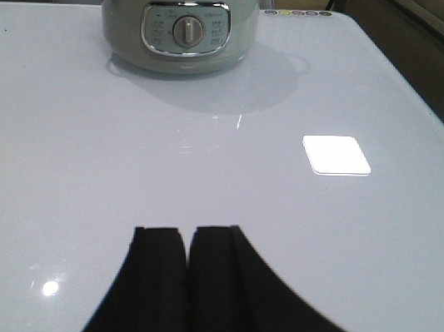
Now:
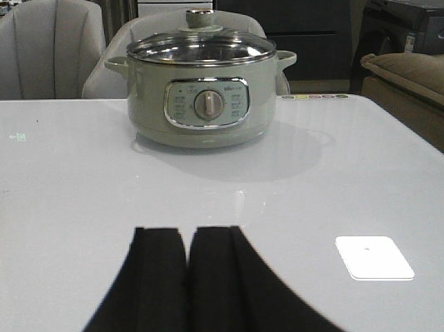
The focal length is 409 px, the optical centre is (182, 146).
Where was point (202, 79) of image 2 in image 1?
[183, 3]
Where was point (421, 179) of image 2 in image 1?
[387, 115]
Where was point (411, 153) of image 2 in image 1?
[382, 85]
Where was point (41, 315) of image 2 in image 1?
[26, 248]
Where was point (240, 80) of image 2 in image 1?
[222, 5]
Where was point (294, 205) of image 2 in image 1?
[265, 141]
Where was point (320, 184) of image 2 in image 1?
[292, 118]
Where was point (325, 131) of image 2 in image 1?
[303, 57]
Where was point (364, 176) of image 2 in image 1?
[334, 110]
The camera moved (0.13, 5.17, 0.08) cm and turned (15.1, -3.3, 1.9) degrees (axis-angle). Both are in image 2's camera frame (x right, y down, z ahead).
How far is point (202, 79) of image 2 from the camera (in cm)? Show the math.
Match in image 1: (183, 3)
Lens distortion: small
Corrected for the turn = (183, 3) rotated by (-15.1, 3.3, -1.9) degrees = (203, 116)
Parallax in y = 116 - 79 = 37 px
Pixels from centre = 116 - 146 = -30 px
Depth = (focal length · move down - pixels from centre · move ahead) / parallax = (409 · 5.17 - (-30) · 0.08) / 37 = (2114.53 - (-2.4)) / 37 = 2116.93 / 37 = 57.2 cm
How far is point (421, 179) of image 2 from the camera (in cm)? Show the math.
Match in image 1: (387, 115)
Lens distortion: small
Corrected for the turn = (387, 115) rotated by (-15.1, 3.3, -1.9) degrees = (421, 217)
Parallax in y = 217 - 179 = 38 px
Pixels from centre = 217 - 146 = 71 px
Depth = (focal length · move down - pixels from centre · move ahead) / parallax = (409 · 5.17 - 71 · 0.08) / 38 = (2114.53 - 5.68) / 38 = 2108.85 / 38 = 55.5 cm
